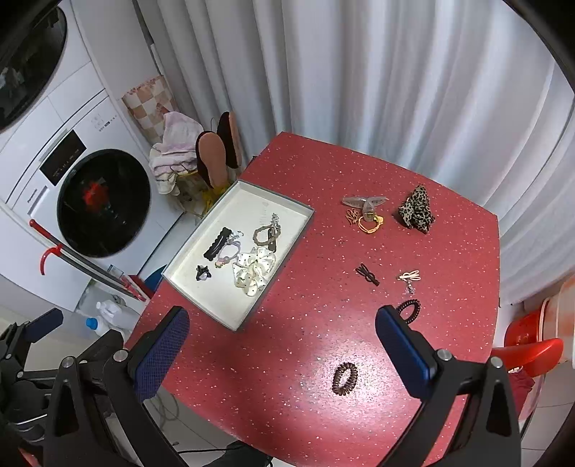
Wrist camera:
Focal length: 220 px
What distance is the surface at (162, 151) from the camera at? (in cm) Round it.
=> 67 centimetres.
Give the depth of the surface at (420, 300) relative to the camera. (in cm) Round it.
=> 36 centimetres.
Need depth of the surface at (160, 155) from the camera. (in cm) Round it.
=> 67 centimetres.
Which would the camera see as farther away: the surface at (162, 175) or the surface at (259, 240)?
=> The surface at (162, 175).
What's the additional depth of the surface at (333, 206) compared with the surface at (300, 389)? (in cm) Round it.
=> 17 centimetres.
I need the actual distance from the surface at (162, 175) to the surface at (420, 300), not the on-screen one. (in cm) Round it.
=> 85 centimetres.
